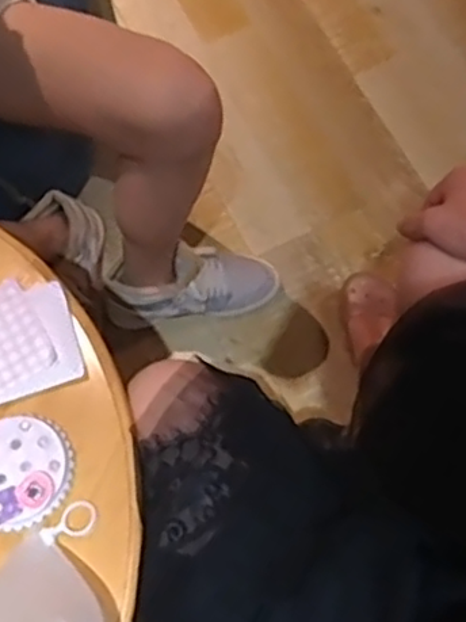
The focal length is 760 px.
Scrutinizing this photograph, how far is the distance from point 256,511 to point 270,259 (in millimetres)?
631

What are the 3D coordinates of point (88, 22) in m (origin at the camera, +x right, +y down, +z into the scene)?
(-0.145, -0.291, 0.765)

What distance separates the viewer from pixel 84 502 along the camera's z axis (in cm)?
54.4

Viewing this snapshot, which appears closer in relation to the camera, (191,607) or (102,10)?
(191,607)

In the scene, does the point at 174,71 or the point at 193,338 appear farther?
the point at 193,338

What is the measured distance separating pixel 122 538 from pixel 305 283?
63.2 cm

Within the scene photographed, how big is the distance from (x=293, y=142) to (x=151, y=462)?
0.75 meters

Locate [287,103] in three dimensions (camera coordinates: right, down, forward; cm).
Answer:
(8.9, -33.5, 120.5)

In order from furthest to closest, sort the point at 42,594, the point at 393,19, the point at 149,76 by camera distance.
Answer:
1. the point at 393,19
2. the point at 149,76
3. the point at 42,594

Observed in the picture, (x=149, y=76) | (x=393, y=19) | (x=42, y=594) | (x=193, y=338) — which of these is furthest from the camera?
(x=393, y=19)

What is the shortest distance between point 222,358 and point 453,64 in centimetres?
62.2

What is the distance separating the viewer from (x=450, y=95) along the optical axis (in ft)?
3.95

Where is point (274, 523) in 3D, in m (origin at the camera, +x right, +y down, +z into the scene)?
(0.029, 0.144, 0.525)

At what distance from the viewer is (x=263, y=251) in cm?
113.6

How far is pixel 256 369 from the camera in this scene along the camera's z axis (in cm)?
107.5

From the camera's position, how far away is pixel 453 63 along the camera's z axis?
3.994 feet

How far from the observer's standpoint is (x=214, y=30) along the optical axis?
126.4cm

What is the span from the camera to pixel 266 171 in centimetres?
117.5

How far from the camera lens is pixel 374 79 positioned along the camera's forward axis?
1.21 meters

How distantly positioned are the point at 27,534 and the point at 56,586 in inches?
1.78

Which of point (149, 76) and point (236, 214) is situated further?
point (236, 214)

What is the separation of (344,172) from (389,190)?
0.07 metres

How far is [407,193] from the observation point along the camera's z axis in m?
1.16
